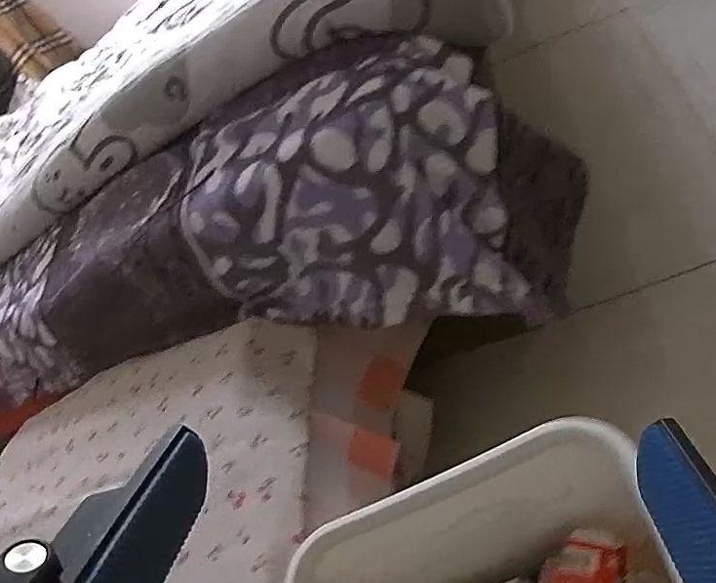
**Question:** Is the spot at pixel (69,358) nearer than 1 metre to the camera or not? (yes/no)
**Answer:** Yes

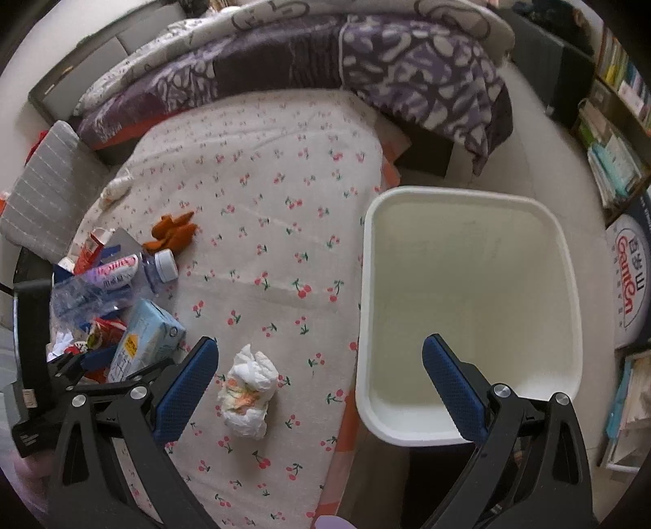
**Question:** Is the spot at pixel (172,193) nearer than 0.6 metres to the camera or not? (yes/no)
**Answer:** Yes

